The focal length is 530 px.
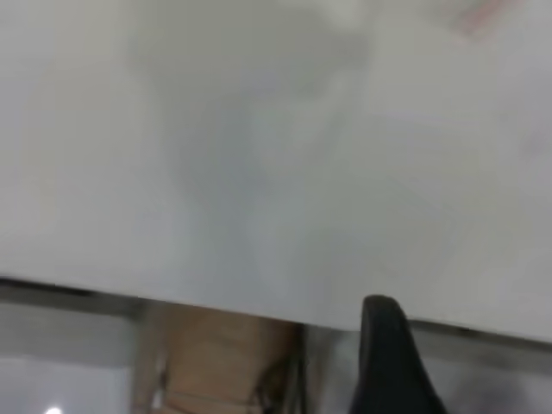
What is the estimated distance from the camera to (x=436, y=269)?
44.5 centimetres

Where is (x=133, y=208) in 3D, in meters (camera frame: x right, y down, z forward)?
(-0.118, -0.004, 0.421)

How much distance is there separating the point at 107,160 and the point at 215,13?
0.14m

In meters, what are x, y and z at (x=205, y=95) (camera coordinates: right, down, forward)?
(-0.055, -0.086, 0.385)

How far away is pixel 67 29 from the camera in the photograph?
14.37 inches

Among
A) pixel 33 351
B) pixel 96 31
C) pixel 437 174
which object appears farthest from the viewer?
pixel 33 351

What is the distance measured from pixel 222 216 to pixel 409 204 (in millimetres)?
150

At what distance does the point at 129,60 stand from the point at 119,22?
0.03 m

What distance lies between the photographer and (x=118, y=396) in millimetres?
903

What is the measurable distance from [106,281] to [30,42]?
0.20m

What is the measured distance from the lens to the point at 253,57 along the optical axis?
1.230 feet

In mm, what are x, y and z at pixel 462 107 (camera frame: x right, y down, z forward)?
(133, -78, 392)

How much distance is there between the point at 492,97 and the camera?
0.39m

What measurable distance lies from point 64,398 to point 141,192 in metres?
0.64

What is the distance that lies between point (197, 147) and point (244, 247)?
9.3 centimetres

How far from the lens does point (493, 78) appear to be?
0.38 m

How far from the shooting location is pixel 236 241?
0.43 m

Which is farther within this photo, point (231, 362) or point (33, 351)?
point (231, 362)

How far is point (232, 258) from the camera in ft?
1.44

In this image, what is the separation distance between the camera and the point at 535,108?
39.3cm

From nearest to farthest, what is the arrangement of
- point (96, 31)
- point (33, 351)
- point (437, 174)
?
point (96, 31) → point (437, 174) → point (33, 351)

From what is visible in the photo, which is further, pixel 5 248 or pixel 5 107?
pixel 5 248

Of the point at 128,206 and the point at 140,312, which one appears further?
the point at 140,312
